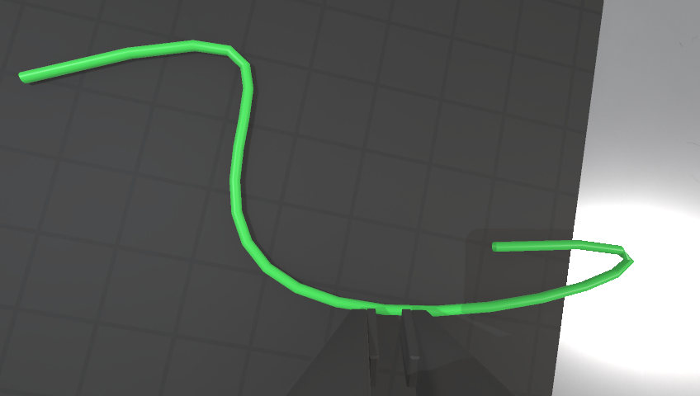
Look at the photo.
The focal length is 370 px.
- distance camera to point (417,6) (centimetres): 12.0
- distance camera to point (408,16) (centimetres): 11.9
- distance camera to point (6,115) (centimetres): 10.5
- distance camera to point (536,263) (centimetres): 11.6
- distance camera to point (546,256) (centimetres): 11.7
- distance camera to point (458,184) (centimetres): 11.6
- depth reading for point (652,346) (centimetres): 11.9
